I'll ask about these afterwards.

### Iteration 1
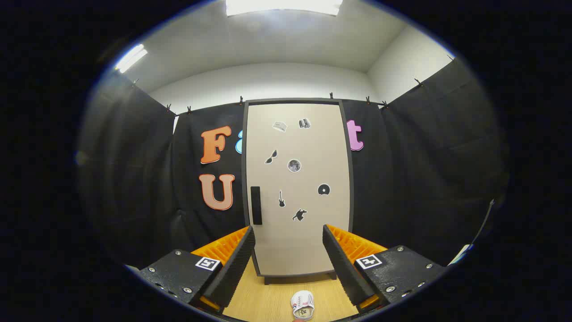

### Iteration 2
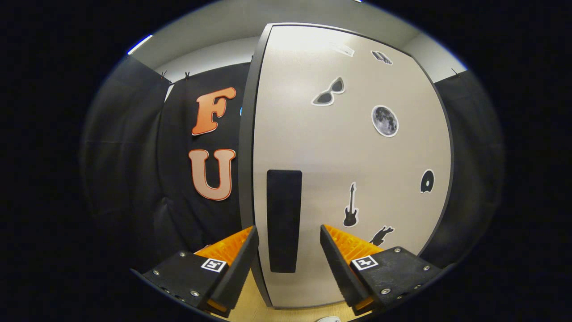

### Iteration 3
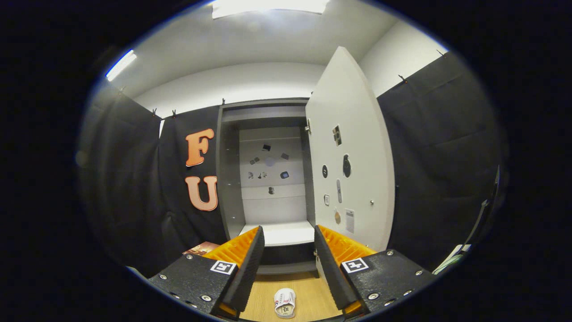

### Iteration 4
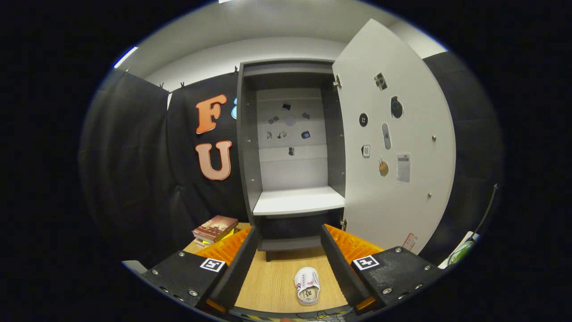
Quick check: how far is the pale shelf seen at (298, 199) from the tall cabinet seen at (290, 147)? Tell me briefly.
About 0.307 metres, straight-line.

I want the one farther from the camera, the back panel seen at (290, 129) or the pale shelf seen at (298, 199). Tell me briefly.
The back panel.

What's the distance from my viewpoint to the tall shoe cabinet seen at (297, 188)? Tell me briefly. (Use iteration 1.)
Roughly 0.446 metres.

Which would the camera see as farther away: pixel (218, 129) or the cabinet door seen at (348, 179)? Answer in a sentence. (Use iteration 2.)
Pixel (218, 129) is farther.

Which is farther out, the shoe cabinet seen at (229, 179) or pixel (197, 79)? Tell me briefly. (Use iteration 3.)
Pixel (197, 79).

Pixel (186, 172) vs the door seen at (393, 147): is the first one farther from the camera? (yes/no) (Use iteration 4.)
Yes

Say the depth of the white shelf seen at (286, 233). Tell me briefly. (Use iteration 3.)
About 0.578 metres.

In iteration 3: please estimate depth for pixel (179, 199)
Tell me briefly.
About 0.805 metres from the camera.

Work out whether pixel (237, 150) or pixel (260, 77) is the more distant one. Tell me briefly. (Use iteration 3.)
Pixel (260, 77), I'd say.

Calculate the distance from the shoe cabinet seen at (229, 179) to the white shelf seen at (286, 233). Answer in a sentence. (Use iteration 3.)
It comes to 0.359 metres.

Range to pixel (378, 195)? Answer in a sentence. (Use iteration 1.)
It's 1.031 metres away.

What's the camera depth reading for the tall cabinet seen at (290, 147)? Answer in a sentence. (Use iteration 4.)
It's about 0.721 metres away.

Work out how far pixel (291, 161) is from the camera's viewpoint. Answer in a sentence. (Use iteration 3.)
That's 0.803 metres.

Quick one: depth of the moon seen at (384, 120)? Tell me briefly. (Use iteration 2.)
Maybe 0.141 metres.

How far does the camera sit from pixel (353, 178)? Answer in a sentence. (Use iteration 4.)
It's about 0.409 metres away.

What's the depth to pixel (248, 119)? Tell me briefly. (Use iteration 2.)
Roughly 0.139 metres.

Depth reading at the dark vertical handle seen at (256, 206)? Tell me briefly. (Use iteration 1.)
Close to 0.411 metres.

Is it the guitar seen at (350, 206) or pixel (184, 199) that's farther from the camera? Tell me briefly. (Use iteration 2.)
Looks like pixel (184, 199).

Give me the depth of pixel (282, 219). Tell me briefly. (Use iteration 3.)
0.750 metres.

